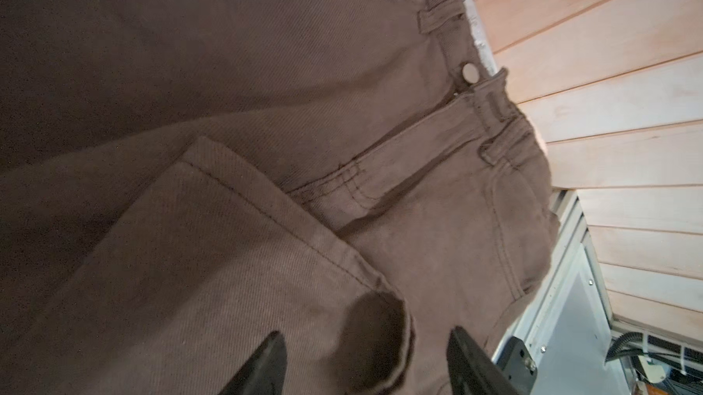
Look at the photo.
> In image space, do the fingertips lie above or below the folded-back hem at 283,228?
In the picture, the fingertips are below the folded-back hem at 283,228.
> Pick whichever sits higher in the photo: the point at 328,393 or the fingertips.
In the photo, the fingertips appear higher than the point at 328,393.
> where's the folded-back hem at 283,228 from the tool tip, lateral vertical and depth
The folded-back hem at 283,228 is 4.2 centimeters left, 1.1 centimeters up and 5.4 centimeters forward.
